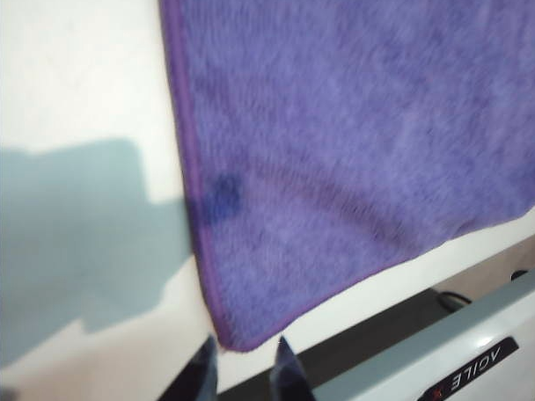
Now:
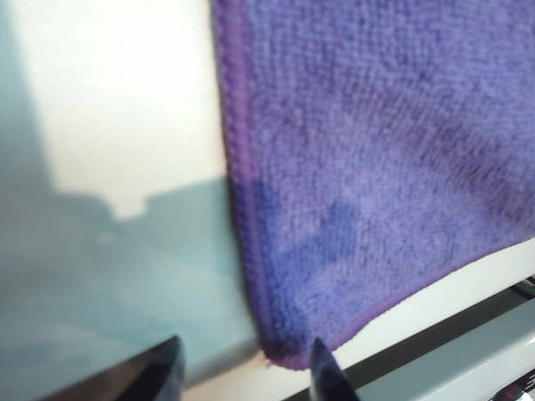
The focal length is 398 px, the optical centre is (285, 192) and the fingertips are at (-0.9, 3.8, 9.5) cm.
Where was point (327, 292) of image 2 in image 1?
[261, 295]
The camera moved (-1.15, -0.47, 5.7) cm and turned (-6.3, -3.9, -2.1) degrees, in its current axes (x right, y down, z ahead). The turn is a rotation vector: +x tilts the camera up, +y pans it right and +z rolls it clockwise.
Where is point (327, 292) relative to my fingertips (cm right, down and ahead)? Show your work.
In image 1: (261, 295)
Lens distortion: small
Corrected for the turn = (261, 295) rotated by (6.3, 3.9, 2.1) degrees = (285, 249)
Parallax in y = 249 - 292 = -43 px
Pixels from centre = 249 - 192 = 57 px
Depth = (focal length * move down - pixels from centre * move ahead) / parallax = (398 * (-0.47) - 57 * 5.7) / (-43) = (-187.06 - 324.9) / (-43) = -511.96 / (-43) = 11.9 cm
Right of the camera = (x - centre x) * depth / focal length = (327 - 285) * 11.9 / 398 = 1.3 cm
Down from the camera = (y - centre y) * depth / focal length = (292 - 192) * 11.9 / 398 = 3.0 cm
Offset = (right, down, depth) - fingertips = (1.3, 3.0, 11.9) - (-0.9, 3.8, 9.5) = (2.2, -0.8, 2.4) cm
Between the fingers? no
